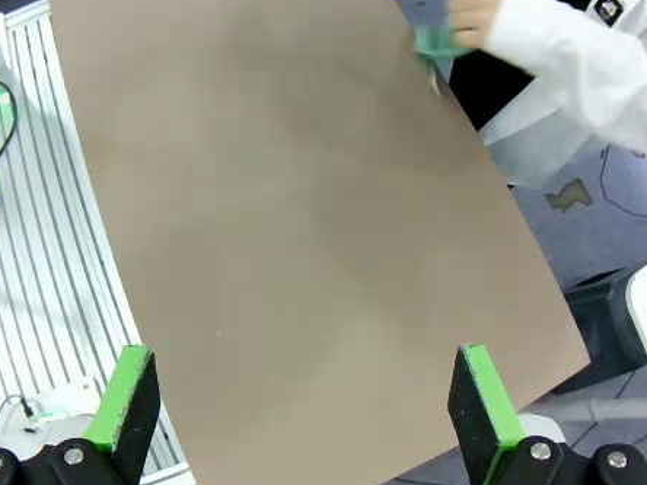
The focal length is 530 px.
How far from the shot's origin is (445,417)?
27.39 inches

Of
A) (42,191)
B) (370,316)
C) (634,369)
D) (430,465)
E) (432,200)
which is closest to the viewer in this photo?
(370,316)

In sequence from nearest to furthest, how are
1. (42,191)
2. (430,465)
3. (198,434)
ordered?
1. (198,434)
2. (42,191)
3. (430,465)

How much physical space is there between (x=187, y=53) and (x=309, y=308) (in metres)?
0.461

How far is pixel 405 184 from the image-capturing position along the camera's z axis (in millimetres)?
790

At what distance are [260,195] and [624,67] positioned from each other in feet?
1.707

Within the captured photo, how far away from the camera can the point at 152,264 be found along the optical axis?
70.8cm

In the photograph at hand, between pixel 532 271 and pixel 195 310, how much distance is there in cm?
50.5

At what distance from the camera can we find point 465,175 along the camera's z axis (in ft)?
2.655

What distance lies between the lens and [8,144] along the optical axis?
2.862 feet

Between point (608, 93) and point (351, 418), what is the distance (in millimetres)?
525

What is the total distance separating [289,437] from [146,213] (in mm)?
371

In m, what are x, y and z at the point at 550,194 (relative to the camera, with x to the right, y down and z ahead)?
(0.853, -0.174, 1.856)

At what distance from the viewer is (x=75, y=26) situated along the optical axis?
80.5 centimetres

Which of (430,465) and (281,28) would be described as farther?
(430,465)

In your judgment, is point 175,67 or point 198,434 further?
point 175,67

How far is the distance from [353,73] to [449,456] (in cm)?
122.6

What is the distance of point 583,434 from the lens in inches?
62.77

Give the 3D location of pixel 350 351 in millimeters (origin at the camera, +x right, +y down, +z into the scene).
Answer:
(37, 148, 708)

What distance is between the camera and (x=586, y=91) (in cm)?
56.2

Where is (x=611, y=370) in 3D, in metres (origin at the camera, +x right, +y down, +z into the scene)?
(0.829, 0.371, 1.334)

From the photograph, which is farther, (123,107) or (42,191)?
(42,191)

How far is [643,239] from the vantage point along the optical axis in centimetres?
186.1
